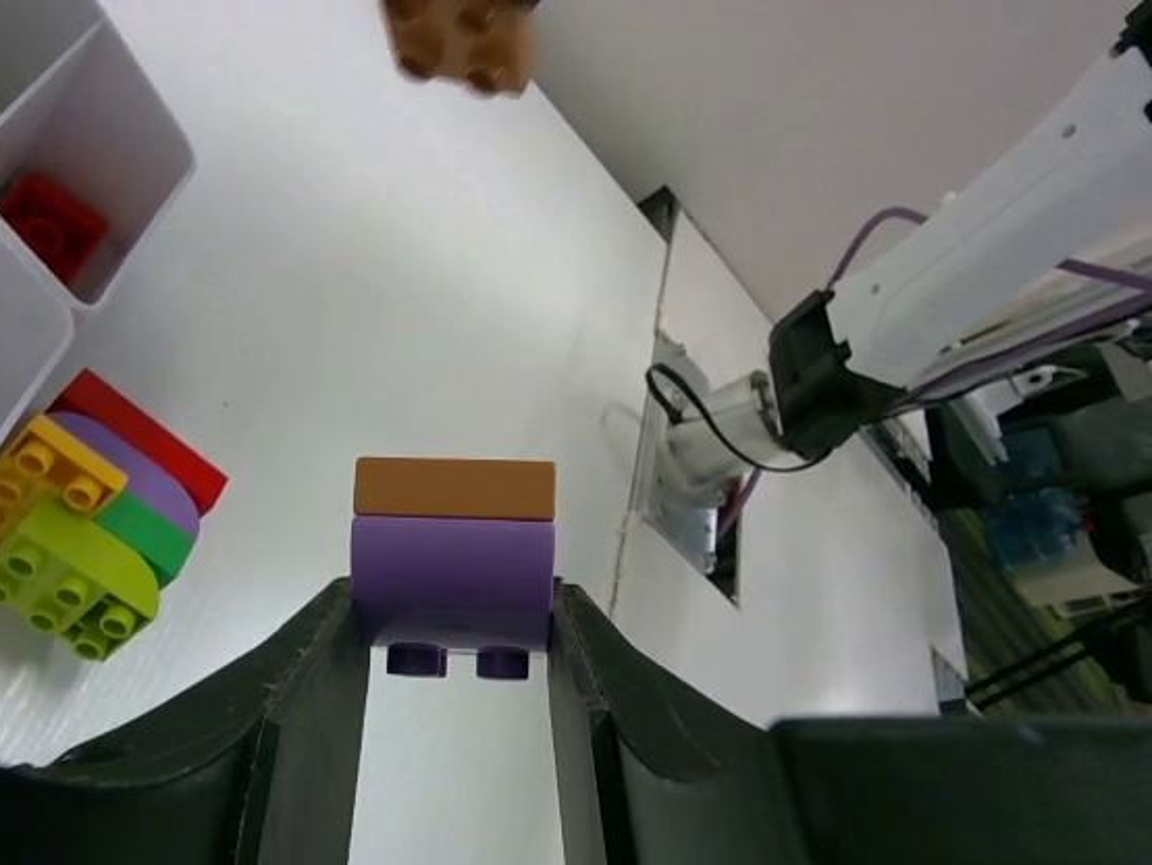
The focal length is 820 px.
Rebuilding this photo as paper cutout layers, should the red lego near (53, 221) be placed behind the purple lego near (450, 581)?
yes

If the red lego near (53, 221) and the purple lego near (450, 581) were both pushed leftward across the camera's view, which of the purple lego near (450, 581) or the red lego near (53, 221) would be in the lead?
the red lego

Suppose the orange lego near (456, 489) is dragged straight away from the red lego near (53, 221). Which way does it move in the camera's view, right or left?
right

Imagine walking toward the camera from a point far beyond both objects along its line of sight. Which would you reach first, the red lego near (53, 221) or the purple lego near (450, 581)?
the red lego

